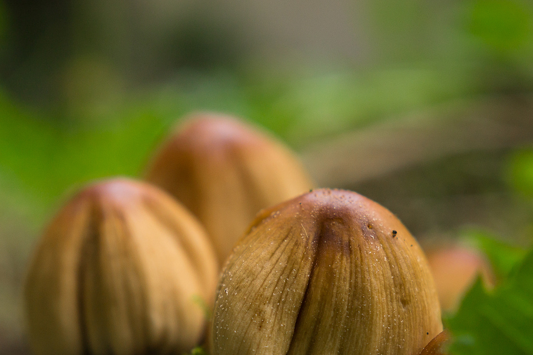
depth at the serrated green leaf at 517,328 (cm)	7.6
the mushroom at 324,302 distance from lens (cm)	9.2
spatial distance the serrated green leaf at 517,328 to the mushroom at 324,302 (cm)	2.3
